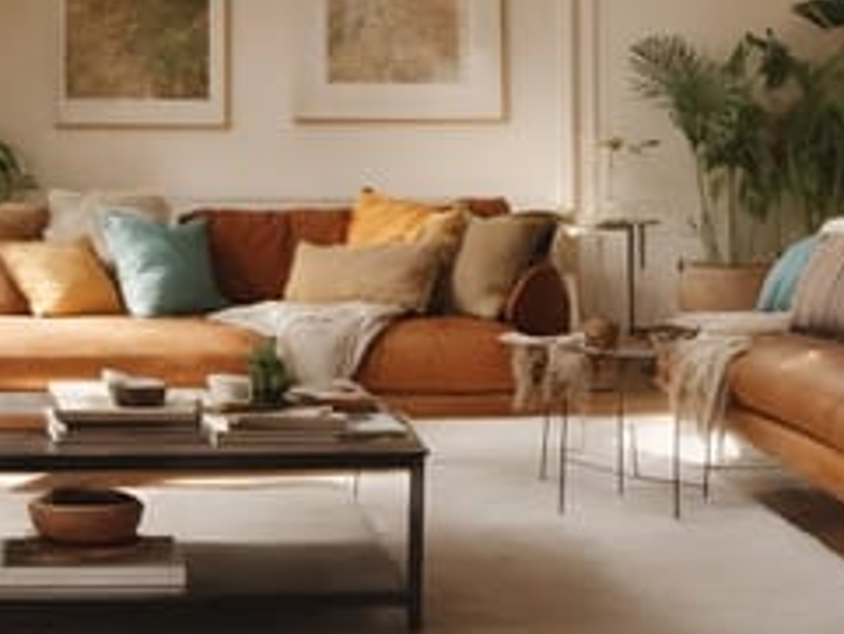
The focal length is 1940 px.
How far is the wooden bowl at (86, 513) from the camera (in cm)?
393.0
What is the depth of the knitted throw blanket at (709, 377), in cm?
550.0
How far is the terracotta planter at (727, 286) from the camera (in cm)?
731.2
